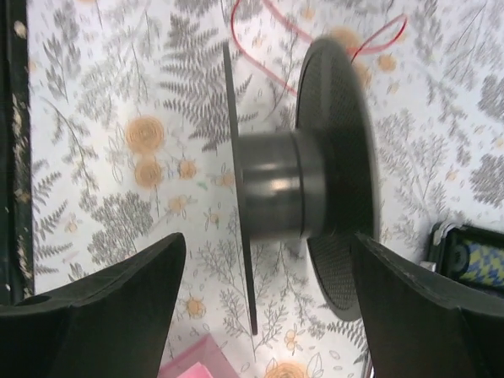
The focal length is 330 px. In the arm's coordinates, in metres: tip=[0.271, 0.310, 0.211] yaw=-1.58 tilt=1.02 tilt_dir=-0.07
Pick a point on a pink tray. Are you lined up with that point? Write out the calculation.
Pink tray: pixel (201, 366)
Going straight down, the gripper lands at: (258, 242)
Gap right in the image ≈ -0.041 m
Gap up in the image ≈ -0.095 m
Image right, in the arm's axes = (cos(yaw), sin(yaw)) = (cos(-1.58), sin(-1.58)) = (-0.009, -1.000)
Image up, in the arm's axes = (-sin(yaw), cos(yaw)) = (1.000, -0.009)
Move = gap right × image right + gap up × image up = -0.041 × (-0.009, -1.000) + (-0.095) × (1.000, -0.009) = (-0.095, 0.042) m
New position = tip + move = (0.271, 0.310) + (-0.095, 0.042) = (0.176, 0.352) m
Distance to move = √((-0.095)² + 0.042²) = 0.104 m
Lined up (within 0.02 m)? 0.104 ≥ 0.02, so no
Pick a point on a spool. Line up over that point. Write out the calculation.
Spool: pixel (308, 183)
Going straight down, the gripper lands at: (258, 242)
Gap right in the image ≈ 0.031 m
Gap up in the image ≈ 0.036 m
Image right, in the arm's axes = (cos(yaw), sin(yaw)) = (cos(-1.58), sin(-1.58)) = (-0.009, -1.000)
Image up, in the arm's axes = (-sin(yaw), cos(yaw)) = (1.000, -0.009)
Move = gap right × image right + gap up × image up = 0.031 × (-0.009, -1.000) + 0.036 × (1.000, -0.009) = (0.036, -0.031) m
New position = tip + move = (0.271, 0.310) + (0.036, -0.031) = (0.307, 0.279) m
Distance to move = √(0.036² + (-0.031)²) = 0.048 m
Lined up before moving (within 0.02 m)? 0.048 ≥ 0.02, so no
